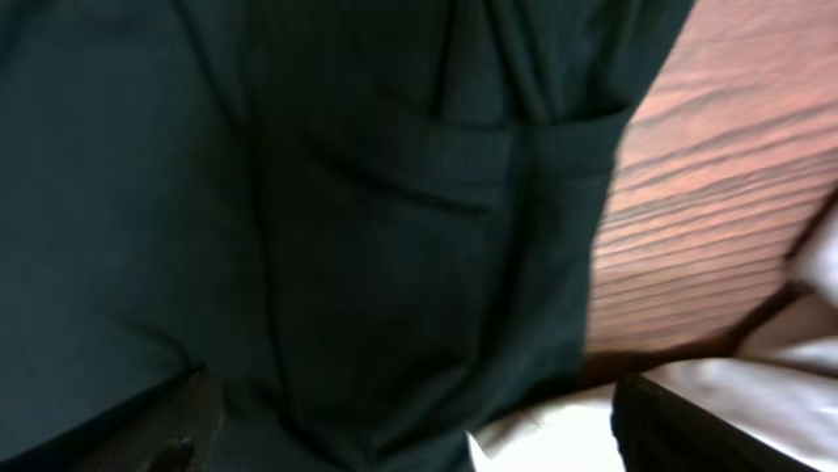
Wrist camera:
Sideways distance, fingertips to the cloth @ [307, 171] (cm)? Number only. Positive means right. -5.1
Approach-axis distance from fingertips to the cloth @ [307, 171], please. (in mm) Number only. 115
